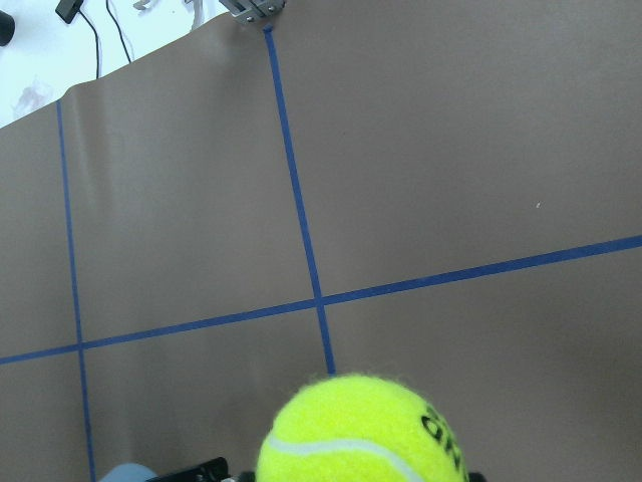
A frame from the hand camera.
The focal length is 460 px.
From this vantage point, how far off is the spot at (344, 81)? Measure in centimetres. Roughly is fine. 54
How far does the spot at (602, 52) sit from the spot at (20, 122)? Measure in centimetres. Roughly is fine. 85
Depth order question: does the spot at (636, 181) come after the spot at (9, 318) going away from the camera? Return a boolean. false
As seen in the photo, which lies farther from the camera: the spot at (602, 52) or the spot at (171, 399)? spot at (171, 399)
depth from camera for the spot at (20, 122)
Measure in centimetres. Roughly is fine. 79
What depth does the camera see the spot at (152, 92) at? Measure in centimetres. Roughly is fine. 67
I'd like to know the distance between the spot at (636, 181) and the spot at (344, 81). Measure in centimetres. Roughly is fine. 32
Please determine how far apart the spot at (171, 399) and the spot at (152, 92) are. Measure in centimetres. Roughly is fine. 43
